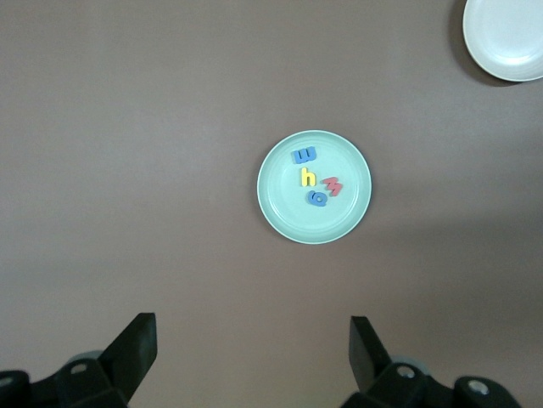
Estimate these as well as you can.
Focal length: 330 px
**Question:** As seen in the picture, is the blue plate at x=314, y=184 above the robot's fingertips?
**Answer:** yes

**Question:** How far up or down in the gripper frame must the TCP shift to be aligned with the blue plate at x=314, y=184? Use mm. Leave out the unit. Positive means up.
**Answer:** 65

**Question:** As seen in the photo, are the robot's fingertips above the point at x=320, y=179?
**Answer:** no

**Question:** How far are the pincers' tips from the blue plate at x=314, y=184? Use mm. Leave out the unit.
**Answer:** 450

